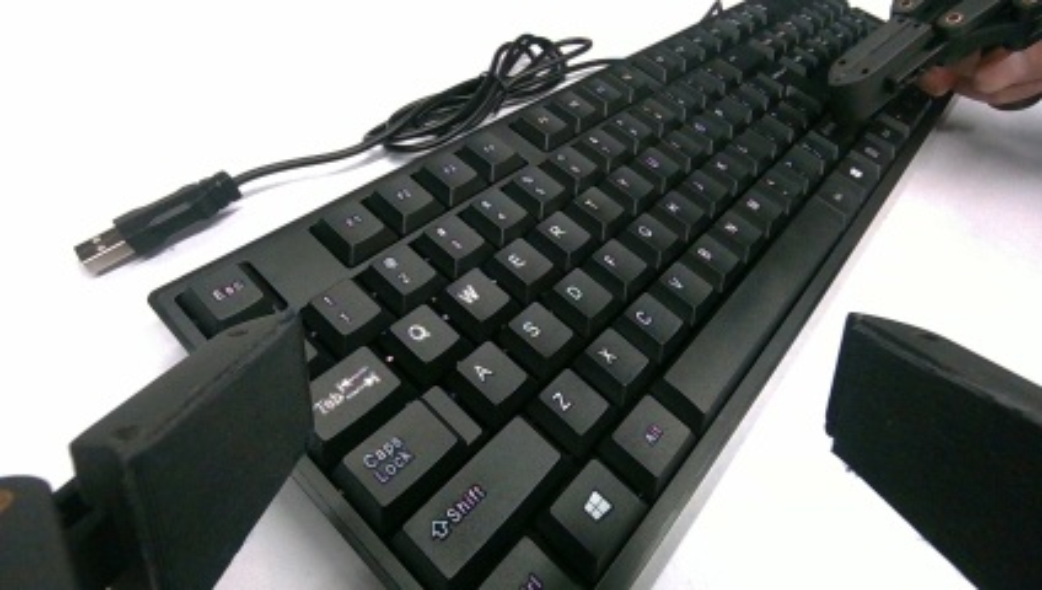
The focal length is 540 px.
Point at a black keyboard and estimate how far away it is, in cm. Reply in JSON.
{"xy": [554, 291], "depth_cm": 15.2}
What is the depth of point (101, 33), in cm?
22.1
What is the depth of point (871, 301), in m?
0.201
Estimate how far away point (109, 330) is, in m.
0.142
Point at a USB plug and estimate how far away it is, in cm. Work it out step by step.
Position in the image: (146, 227)
Endpoints: (149, 205), (167, 240)
Size in pixels = sqrt((167 - 149)^2 + (240 - 205)^2) = 39 px
Real size: about 1.2 cm
Distance = focal length * real size / size in pixels = 540 * 1.2 / 39 = 16.6 cm
